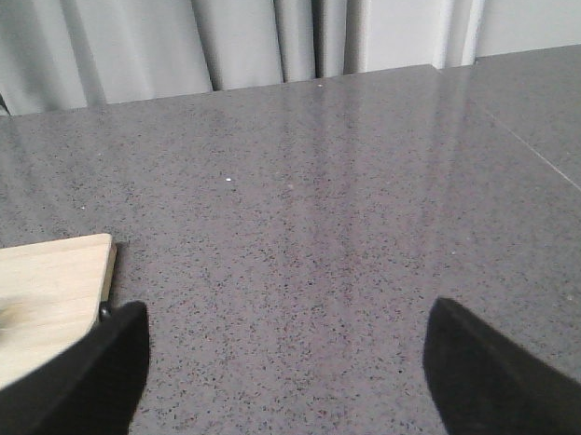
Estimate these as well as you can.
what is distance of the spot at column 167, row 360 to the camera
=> Approx. 13.0 in
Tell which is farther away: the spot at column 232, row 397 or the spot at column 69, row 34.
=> The spot at column 69, row 34
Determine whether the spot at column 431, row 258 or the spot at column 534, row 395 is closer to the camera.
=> The spot at column 534, row 395
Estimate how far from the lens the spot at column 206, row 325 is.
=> Approx. 13.9 in
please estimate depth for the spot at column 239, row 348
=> Approx. 13.2 in
